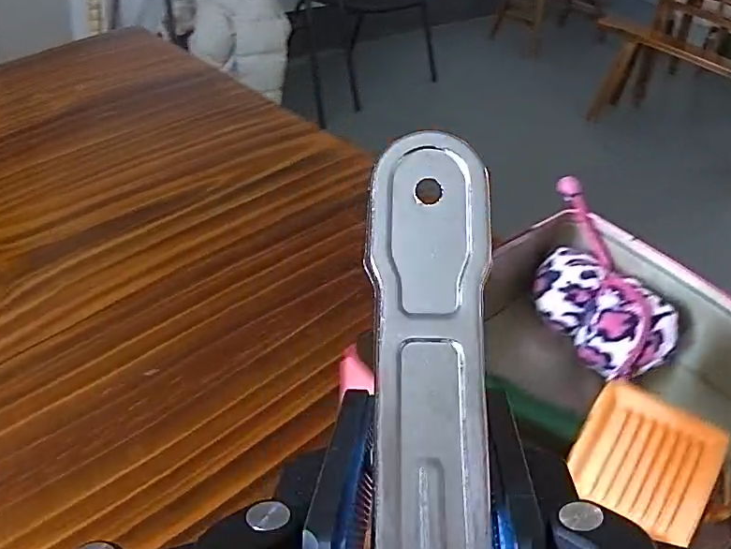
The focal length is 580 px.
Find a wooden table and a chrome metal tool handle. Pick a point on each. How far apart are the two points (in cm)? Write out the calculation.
Wooden table: at (89, 235), depth ≈ 33.6 cm
Chrome metal tool handle: at (431, 394), depth ≈ 9.0 cm
Gap in the image plane ≈ 22.6 cm
Depth gap = 33.6 - 9.0 = 24.6 cm
Straight-line distance = √(gap in the image plane² + depth gap²) = √(22.6² + 24.6²) = 33.4 cm
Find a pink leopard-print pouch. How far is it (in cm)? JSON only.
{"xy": [604, 314], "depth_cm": 28.3}
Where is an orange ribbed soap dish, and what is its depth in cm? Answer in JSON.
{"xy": [647, 463], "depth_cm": 18.4}
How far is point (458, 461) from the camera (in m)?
0.084
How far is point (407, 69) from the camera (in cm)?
257.6
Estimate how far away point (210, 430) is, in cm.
24.5
